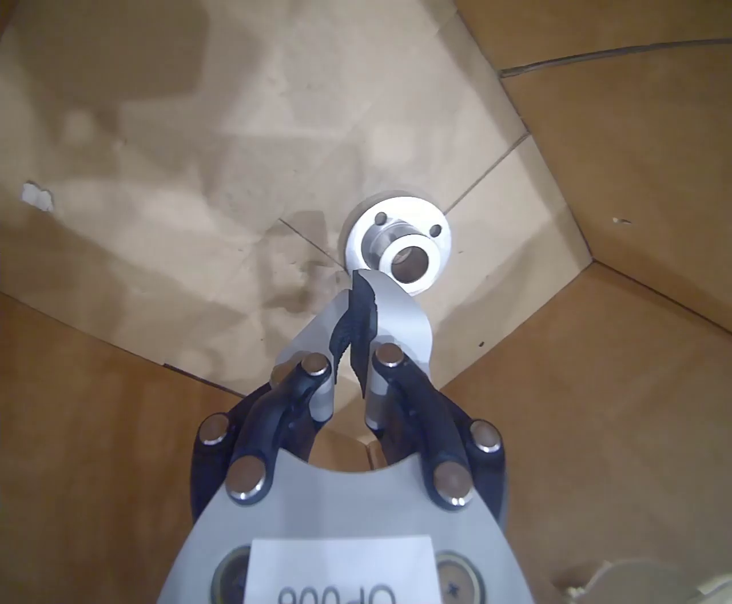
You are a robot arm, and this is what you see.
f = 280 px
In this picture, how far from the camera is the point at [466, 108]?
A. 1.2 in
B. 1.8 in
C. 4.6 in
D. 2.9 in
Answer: C
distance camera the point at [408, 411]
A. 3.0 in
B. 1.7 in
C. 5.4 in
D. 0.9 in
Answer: A
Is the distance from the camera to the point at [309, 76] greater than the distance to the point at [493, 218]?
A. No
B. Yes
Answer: A
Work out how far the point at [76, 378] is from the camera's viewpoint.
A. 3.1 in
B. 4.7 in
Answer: B
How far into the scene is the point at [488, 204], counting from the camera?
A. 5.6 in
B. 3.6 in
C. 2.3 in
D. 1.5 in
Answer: A
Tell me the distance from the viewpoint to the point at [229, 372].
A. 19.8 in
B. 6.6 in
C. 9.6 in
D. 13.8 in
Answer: B
